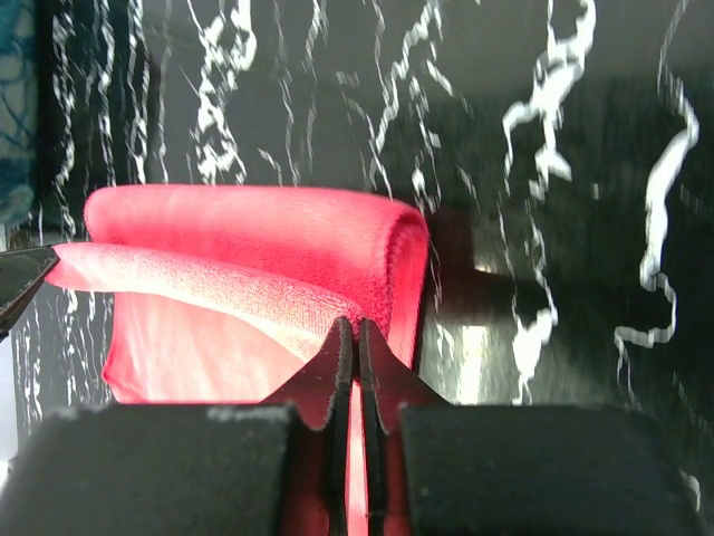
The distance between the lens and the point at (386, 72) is 20.4cm.
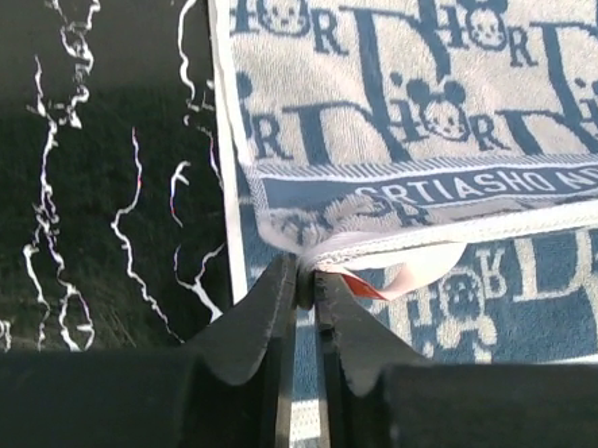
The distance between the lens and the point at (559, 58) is 28.6cm.
